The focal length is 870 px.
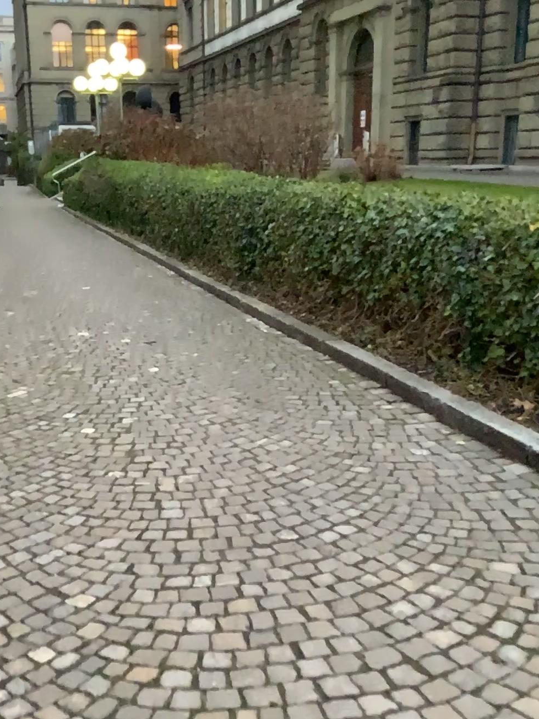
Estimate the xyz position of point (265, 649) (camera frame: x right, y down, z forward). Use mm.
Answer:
(-11, 894, 2637)

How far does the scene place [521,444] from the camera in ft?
14.5

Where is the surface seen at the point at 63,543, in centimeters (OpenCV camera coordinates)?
(-82, 73, 339)

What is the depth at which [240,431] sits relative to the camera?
184 inches

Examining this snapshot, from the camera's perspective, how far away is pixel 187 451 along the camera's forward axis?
14.4 feet

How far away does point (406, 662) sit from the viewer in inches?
101

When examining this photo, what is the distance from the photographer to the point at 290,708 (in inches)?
92.4

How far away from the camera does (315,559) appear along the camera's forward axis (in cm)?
326

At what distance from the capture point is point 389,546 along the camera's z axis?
3361 mm

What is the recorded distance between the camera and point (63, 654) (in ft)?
8.57

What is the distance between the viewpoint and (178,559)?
326cm

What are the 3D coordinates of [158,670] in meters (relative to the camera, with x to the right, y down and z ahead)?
(-0.33, 0.92, 2.52)
